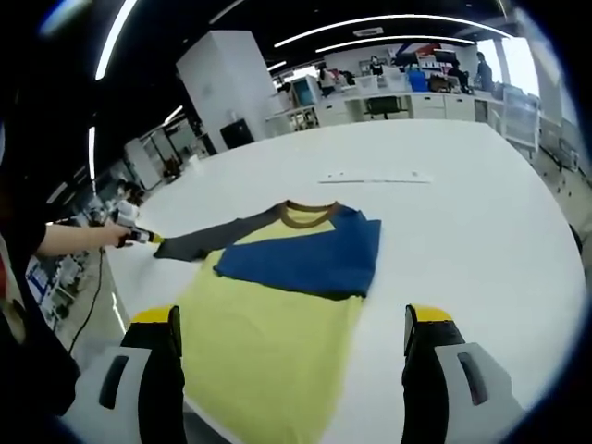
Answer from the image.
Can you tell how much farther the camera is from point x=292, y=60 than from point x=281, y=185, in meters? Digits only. 4.26
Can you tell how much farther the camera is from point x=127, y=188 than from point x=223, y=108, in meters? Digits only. 1.45
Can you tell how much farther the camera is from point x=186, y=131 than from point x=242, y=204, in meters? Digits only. 4.43
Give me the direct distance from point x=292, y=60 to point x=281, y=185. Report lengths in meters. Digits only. 6.76
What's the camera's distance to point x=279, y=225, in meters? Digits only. 0.42
